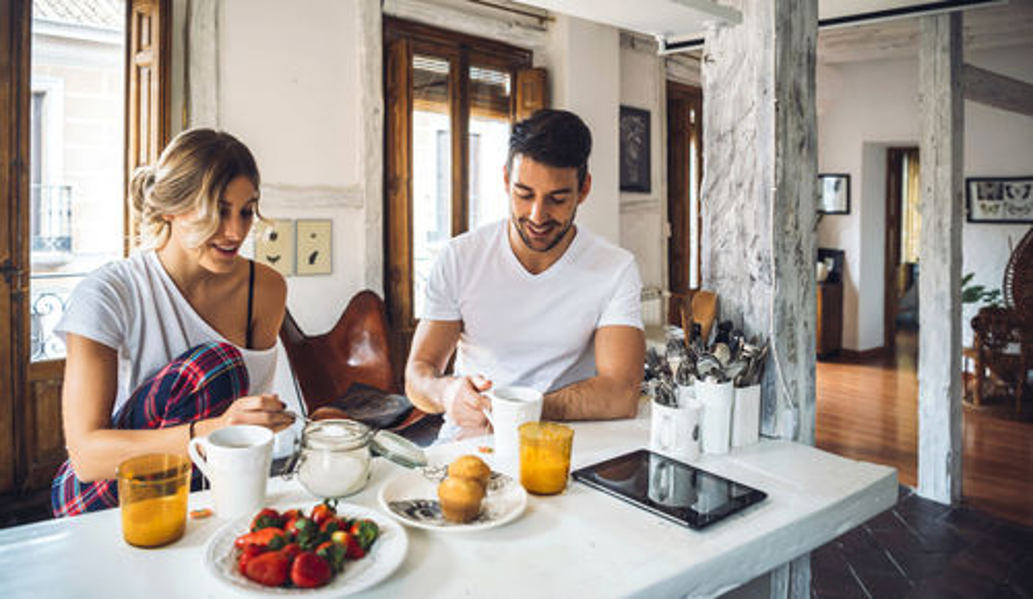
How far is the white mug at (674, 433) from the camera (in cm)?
146.5
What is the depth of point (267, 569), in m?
0.894
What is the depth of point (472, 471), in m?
1.194
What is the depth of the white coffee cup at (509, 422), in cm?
142.7
